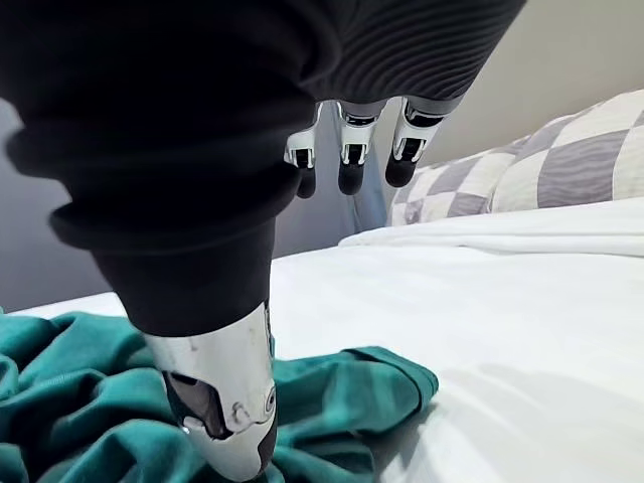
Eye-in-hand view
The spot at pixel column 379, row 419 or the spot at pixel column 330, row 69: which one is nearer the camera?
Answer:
The spot at pixel column 330, row 69
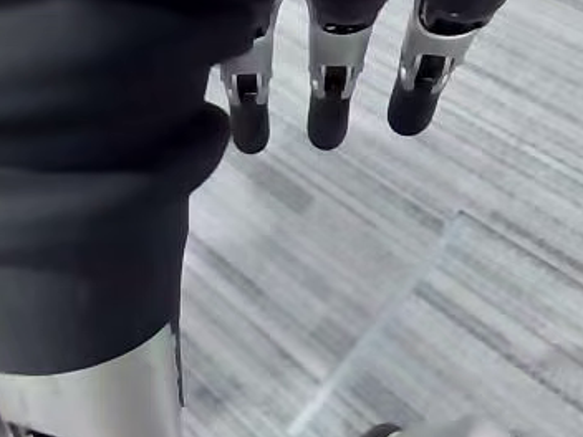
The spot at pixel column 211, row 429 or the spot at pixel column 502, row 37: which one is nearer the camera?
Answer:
The spot at pixel column 211, row 429
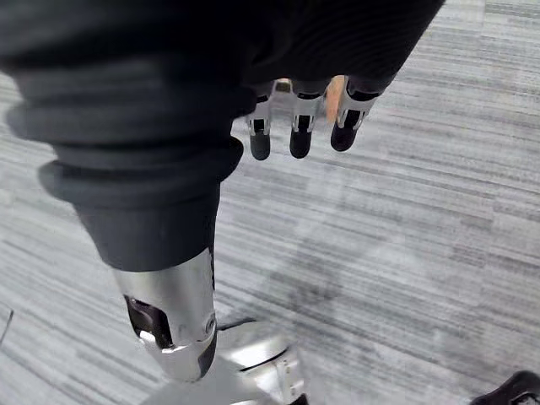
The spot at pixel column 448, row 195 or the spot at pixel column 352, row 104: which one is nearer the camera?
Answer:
The spot at pixel column 352, row 104
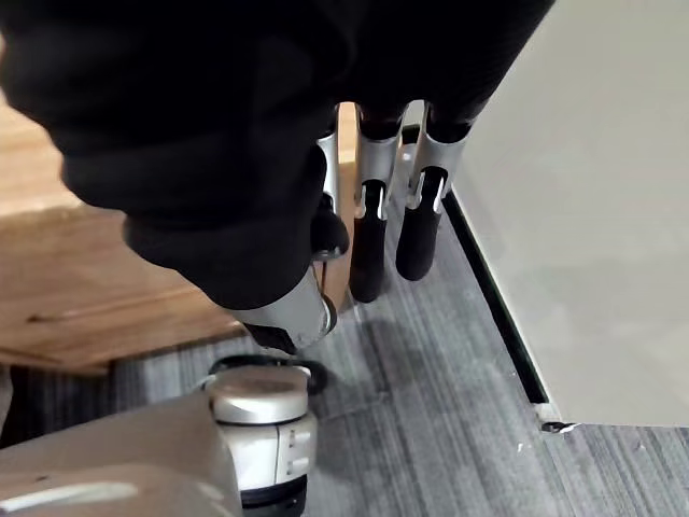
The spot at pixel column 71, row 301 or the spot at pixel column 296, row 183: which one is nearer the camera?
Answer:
The spot at pixel column 296, row 183
